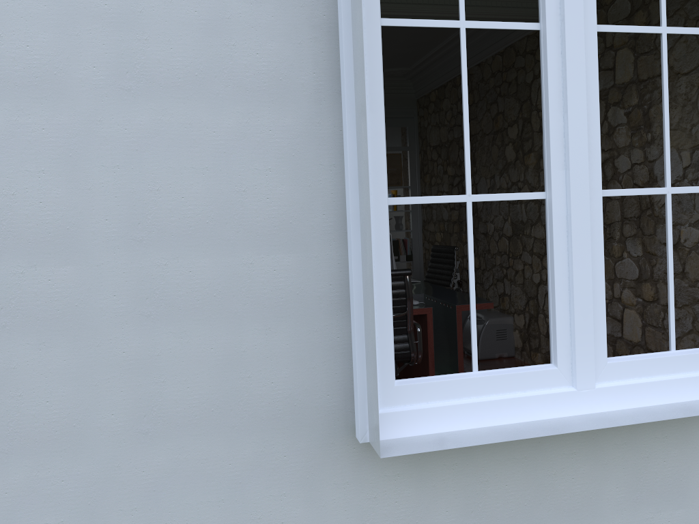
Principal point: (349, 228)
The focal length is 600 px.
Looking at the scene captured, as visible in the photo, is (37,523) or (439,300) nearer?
(37,523)

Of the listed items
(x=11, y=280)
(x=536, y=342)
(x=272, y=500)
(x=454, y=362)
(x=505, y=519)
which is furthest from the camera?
(x=536, y=342)

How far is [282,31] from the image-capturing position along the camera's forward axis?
1.87 m

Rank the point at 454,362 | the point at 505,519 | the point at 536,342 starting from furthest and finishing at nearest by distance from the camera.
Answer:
the point at 536,342 → the point at 454,362 → the point at 505,519

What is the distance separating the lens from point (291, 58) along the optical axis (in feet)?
6.17

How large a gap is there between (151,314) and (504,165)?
4.30m

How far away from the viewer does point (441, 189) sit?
278 inches

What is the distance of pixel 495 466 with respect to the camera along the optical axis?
6.74 feet

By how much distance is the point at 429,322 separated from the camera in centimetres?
395

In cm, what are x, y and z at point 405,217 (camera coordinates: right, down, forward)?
(78, -15, 844)

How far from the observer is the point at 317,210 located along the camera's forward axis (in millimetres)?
1906

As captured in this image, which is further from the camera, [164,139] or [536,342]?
[536,342]

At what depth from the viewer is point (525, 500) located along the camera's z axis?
6.83 feet

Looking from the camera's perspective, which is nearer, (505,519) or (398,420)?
(398,420)

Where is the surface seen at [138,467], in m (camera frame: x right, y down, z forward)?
(-0.63, 0.71, 1.80)

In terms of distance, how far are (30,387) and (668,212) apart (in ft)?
6.90

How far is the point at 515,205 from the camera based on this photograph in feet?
17.5

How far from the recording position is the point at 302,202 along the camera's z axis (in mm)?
1896

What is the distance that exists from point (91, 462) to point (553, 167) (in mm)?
1679

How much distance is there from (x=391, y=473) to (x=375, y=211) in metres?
0.87

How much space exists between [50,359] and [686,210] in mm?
3257

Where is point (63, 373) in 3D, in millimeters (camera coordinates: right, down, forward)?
(-828, 421, 1752)

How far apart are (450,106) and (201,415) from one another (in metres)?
5.44
